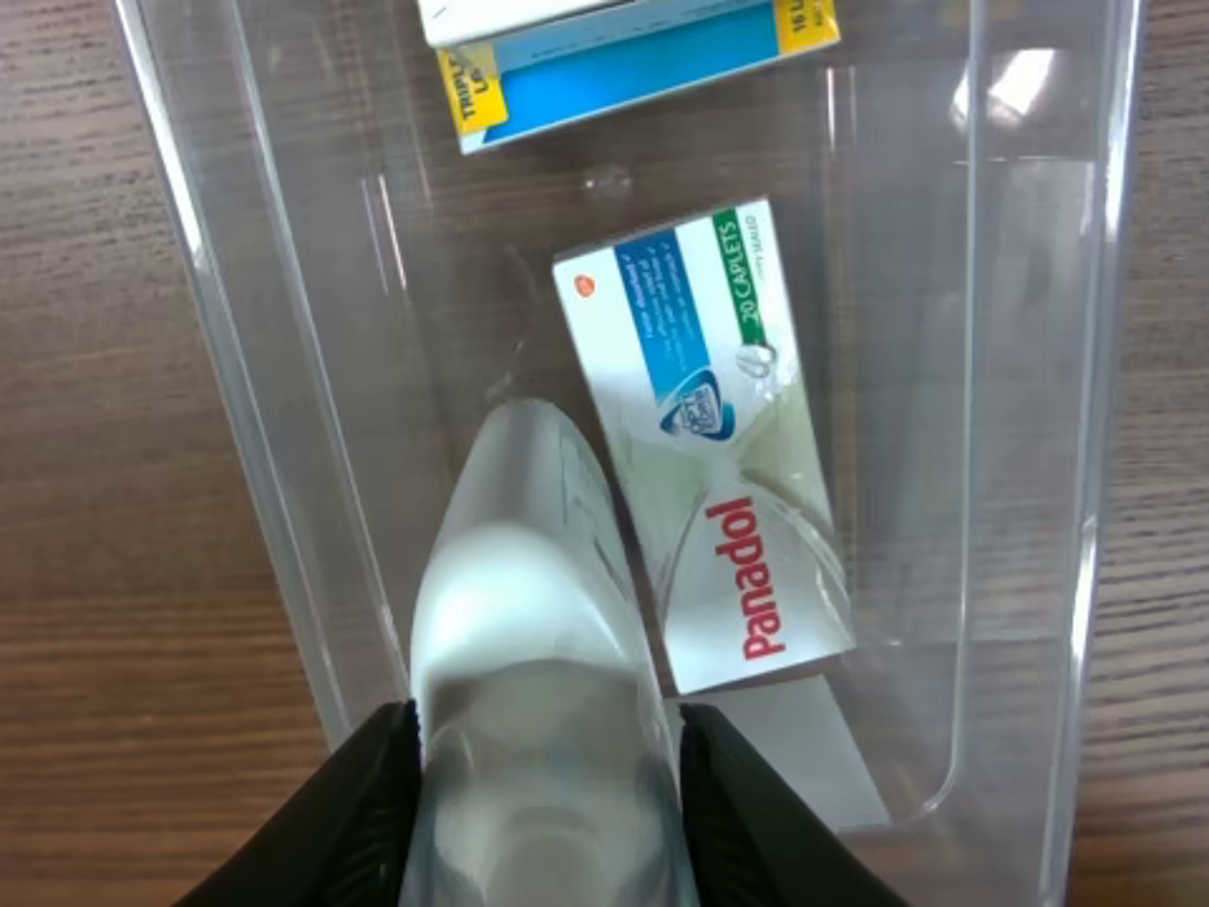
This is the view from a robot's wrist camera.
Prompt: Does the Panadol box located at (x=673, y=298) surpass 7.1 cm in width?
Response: No

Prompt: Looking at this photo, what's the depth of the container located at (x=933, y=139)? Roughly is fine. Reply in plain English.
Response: From the viewpoint of this photo, the container located at (x=933, y=139) is 20 cm away.

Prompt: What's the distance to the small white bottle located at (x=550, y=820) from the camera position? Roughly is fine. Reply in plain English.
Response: Looking through the camera, the small white bottle located at (x=550, y=820) is about 8 cm away.

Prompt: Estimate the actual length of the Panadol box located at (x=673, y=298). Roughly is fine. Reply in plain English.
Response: Measured end to end, the Panadol box located at (x=673, y=298) is approximately 12 cm.

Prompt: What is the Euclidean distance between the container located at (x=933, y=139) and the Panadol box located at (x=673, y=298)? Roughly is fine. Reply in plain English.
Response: The container located at (x=933, y=139) and the Panadol box located at (x=673, y=298) are 8 cm apart.

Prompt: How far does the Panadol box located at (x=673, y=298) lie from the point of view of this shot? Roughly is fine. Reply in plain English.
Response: The Panadol box located at (x=673, y=298) sits 19 cm from the camera.

